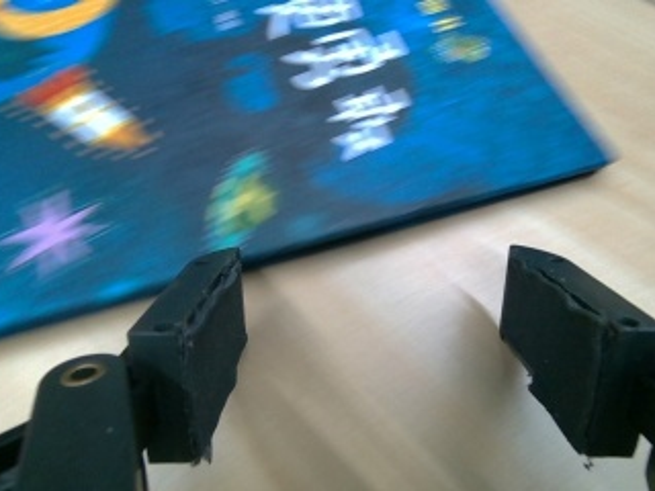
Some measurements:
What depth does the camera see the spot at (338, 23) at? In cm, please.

about 15.4cm

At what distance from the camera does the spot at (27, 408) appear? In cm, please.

about 9.9cm

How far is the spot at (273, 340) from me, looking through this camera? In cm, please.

about 10.5cm

